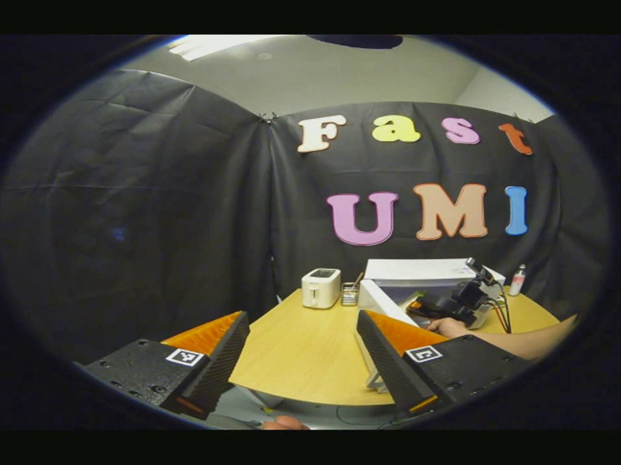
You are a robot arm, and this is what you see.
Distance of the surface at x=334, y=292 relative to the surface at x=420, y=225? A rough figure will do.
roughly 501 mm
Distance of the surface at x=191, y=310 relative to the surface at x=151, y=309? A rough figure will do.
roughly 169 mm
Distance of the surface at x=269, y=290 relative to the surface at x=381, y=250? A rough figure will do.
roughly 608 mm
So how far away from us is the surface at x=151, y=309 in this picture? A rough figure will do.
roughly 493 mm
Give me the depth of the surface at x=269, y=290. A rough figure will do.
roughly 1030 mm
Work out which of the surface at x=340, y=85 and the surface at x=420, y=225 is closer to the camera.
the surface at x=420, y=225
